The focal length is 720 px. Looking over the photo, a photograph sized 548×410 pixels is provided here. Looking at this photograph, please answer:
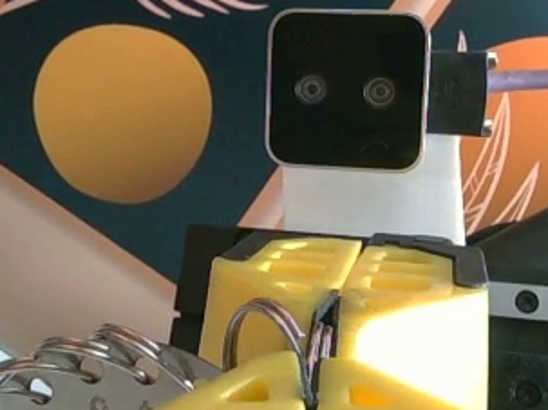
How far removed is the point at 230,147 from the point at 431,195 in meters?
0.51

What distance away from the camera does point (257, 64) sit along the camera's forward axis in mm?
670

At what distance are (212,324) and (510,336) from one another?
0.299 feet

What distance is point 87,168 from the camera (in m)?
0.71

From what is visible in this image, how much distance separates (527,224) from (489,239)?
1.5 cm

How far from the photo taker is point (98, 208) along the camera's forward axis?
723 millimetres

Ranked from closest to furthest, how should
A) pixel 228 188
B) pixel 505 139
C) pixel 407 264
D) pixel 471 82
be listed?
pixel 407 264 → pixel 471 82 → pixel 505 139 → pixel 228 188

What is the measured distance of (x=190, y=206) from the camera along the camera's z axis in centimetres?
71.3

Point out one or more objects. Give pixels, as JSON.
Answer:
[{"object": "keyring", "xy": [261, 318]}]

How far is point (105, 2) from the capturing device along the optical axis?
67.1cm

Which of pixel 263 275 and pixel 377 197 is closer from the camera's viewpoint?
pixel 263 275

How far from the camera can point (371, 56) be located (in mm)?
184

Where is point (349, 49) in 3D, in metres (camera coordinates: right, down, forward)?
(0.020, -0.041, 0.185)

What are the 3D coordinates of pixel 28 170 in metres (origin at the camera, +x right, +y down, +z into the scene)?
(-0.245, -0.035, 0.721)

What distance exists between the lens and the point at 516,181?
0.67 m

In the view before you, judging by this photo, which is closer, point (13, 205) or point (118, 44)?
point (118, 44)

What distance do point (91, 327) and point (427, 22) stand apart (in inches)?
17.79

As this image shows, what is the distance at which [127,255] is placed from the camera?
0.73 metres
